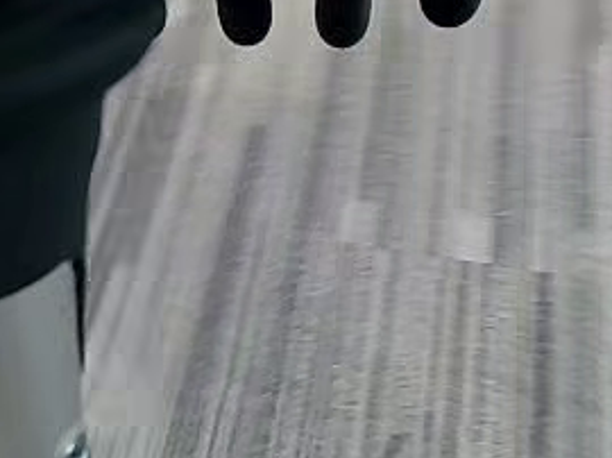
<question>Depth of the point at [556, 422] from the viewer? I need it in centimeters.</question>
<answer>59.2cm</answer>
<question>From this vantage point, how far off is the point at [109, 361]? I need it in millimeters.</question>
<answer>618mm</answer>
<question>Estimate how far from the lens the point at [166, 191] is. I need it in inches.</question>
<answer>26.9in</answer>
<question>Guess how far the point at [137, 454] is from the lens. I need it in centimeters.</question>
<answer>58.7cm</answer>
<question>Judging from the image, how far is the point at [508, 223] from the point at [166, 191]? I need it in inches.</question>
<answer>12.7in</answer>
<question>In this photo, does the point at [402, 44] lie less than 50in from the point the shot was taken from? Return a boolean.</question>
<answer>true</answer>
